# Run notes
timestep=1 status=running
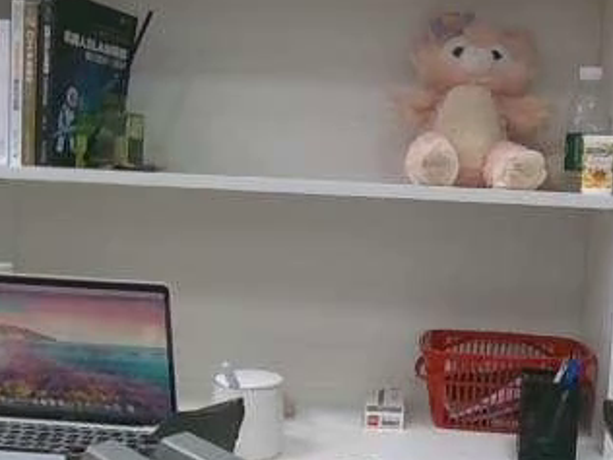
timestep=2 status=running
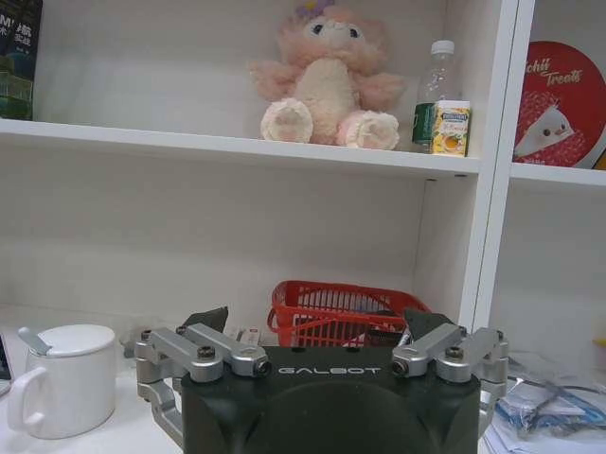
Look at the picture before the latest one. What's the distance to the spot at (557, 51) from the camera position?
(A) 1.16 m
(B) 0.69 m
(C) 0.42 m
A
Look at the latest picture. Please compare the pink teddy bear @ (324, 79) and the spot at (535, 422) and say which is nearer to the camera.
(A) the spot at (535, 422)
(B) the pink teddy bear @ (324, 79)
A
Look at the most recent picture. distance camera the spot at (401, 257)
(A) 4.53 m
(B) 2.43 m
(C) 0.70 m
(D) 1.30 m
C
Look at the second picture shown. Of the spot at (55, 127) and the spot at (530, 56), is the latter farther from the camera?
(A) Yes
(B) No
A
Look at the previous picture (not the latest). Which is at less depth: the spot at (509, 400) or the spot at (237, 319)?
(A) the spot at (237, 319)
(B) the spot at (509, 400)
B
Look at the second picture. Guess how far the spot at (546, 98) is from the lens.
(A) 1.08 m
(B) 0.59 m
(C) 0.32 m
B
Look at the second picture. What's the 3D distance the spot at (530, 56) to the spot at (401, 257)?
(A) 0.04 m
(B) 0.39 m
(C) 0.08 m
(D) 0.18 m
B
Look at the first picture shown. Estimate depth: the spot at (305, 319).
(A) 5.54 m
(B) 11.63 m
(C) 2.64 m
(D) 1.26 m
D
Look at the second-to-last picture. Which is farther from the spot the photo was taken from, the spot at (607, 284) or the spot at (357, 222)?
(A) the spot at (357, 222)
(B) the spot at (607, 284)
A
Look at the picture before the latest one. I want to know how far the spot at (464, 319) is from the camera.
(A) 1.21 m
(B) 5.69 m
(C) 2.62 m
A
